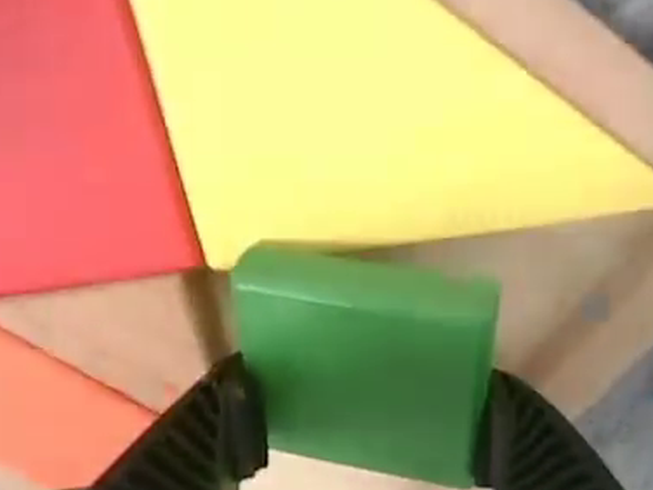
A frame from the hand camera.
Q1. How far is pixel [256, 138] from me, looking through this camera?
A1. 4.2 inches.

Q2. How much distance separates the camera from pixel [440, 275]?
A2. 4.1 inches.

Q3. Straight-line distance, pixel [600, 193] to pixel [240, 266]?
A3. 2.0 inches.

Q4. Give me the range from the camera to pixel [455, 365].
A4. 4.0 inches.

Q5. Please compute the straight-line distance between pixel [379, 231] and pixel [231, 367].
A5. 1.1 inches.

